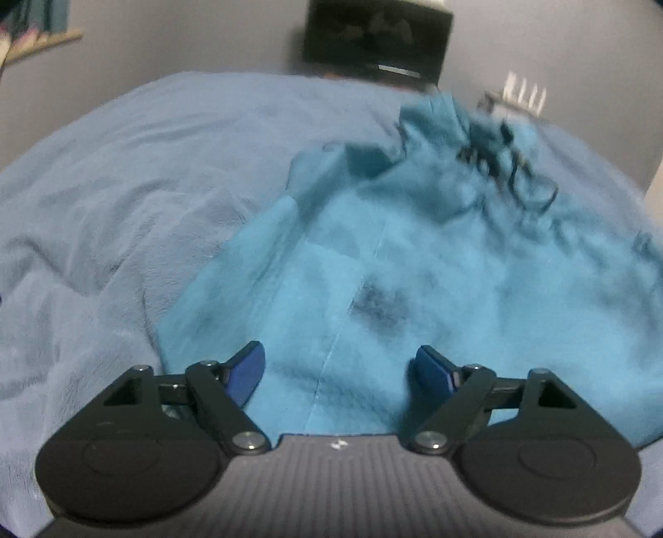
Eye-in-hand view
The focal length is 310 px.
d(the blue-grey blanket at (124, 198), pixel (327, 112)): 417 millimeters
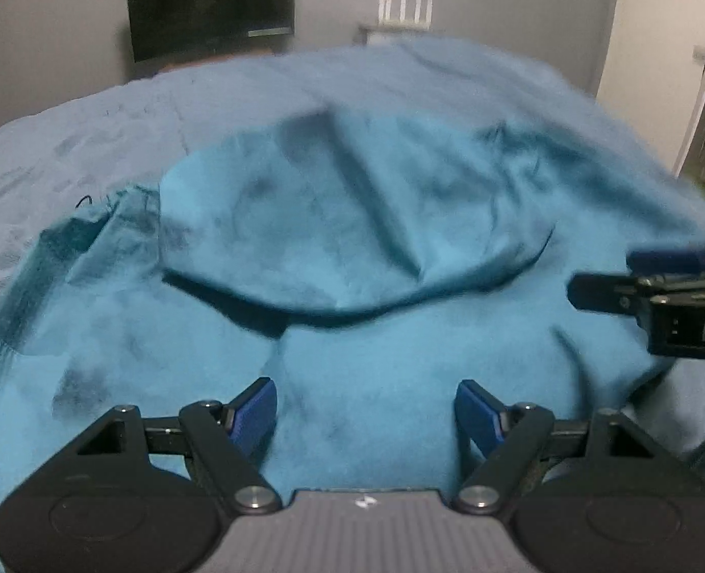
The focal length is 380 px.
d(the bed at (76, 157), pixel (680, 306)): 627 millimeters
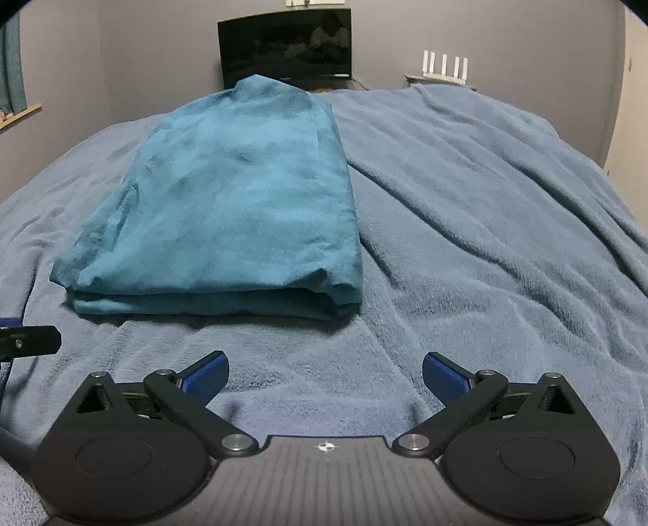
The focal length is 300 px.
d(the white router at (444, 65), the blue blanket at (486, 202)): 1587 millimeters
